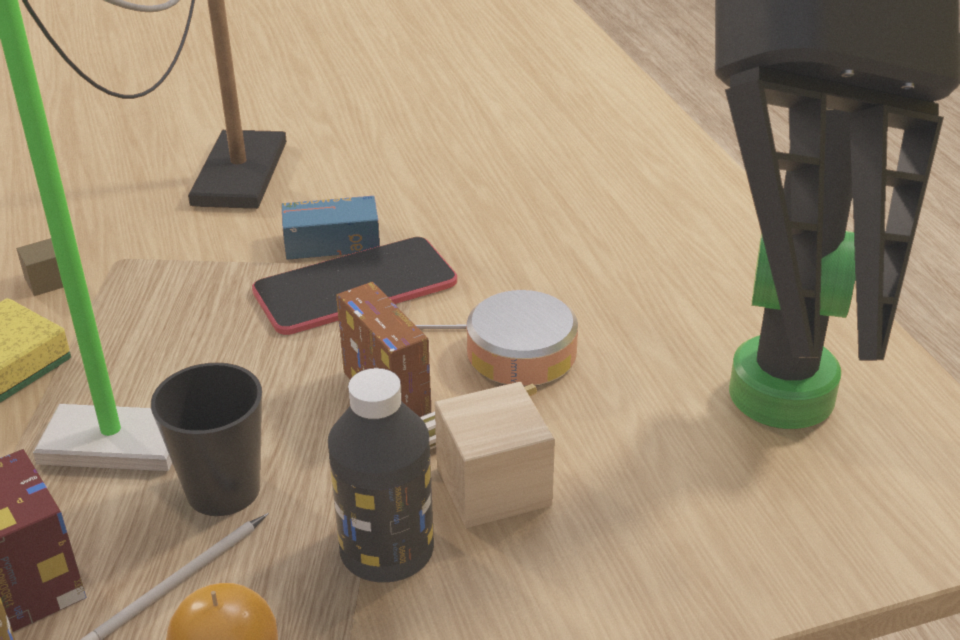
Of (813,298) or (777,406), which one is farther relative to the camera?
(777,406)

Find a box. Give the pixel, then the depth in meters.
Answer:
(384, 343), 0.856 meters

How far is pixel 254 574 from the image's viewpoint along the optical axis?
31.00 inches

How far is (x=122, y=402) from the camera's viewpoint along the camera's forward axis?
923 mm

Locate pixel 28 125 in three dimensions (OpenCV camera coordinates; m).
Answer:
(-0.264, -0.114, 0.726)

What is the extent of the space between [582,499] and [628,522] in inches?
1.42

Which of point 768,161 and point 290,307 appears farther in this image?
point 290,307

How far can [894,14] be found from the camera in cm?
48.6

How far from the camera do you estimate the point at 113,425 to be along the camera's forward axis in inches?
34.16

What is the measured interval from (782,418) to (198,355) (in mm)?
444

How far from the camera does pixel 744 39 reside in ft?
1.577

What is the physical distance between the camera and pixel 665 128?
4.139 ft

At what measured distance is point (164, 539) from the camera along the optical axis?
2.664 feet

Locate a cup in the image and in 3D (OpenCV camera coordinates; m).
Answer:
[220,453], at (-0.164, 0.085, 0.786)

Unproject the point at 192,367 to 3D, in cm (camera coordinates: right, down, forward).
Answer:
(-19.0, 3.1, 82.3)

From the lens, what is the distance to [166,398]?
81.3 centimetres

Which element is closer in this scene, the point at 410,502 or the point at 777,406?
the point at 410,502

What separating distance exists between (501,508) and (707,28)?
7.961 ft

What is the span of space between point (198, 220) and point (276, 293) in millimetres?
156
